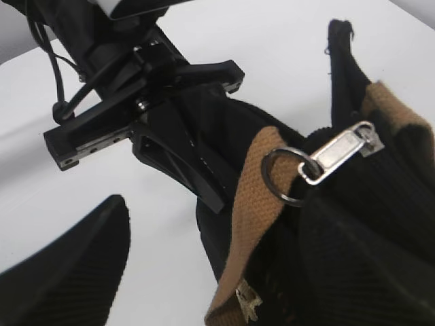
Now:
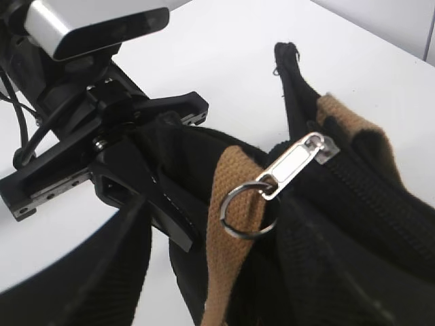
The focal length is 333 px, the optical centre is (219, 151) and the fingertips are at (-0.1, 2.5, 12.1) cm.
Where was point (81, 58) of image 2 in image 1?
[129, 18]
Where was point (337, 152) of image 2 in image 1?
[382, 147]
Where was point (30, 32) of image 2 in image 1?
out of view
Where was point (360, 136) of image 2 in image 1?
[406, 130]
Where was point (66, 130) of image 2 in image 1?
[112, 88]
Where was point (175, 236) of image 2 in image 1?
[205, 197]
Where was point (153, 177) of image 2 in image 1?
[191, 141]
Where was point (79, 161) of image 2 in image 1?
[120, 120]
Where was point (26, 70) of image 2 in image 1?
[71, 24]
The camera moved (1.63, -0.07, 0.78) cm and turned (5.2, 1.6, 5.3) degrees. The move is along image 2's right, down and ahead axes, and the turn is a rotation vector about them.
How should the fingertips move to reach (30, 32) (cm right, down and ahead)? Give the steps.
In image 1: out of view, so can't triangulate
Depth by eye ≈ 17.4 cm
Right of the camera ≈ -9.7 cm
Down from the camera ≈ -6.2 cm
Offset = (right, down, depth) − fingertips = (-9.7, -6.2, 17.4) − (-0.1, 2.5, 12.1) = (-9.6, -8.7, 5.3) cm
Between the fingers? no
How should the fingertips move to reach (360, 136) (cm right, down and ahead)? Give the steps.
In image 1: (406, 130)
Lens distortion: small
Corrected for the turn = (406, 130) rotated by (-5.2, -1.6, -5.3) degrees = (392, 144)
Shift in x = 392 − 360 = 32 px
Pixels from centre = 392 − 219 = 173 px
Depth = (focal length × move right − pixels from centre × move ahead) / shift = (333 × 1.63 − 173 × 0.78) / 32 = (542.79 − 134.94) / 32 = 407.85 / 32 = 12.7 cm
Right of the camera = (x − centre x) × depth / focal length = (360 − 219) × 12.7 / 333 = 5.4 cm
Down from the camera = (y − centre y) × depth / focal length = (136 − 151) × 12.7 / 333 = -0.6 cm
Offset = (right, down, depth) − fingertips = (5.4, -0.6, 12.7) − (-0.1, 2.5, 12.1) = (5.5, -3.1, 0.6) cm
Between the fingers? no
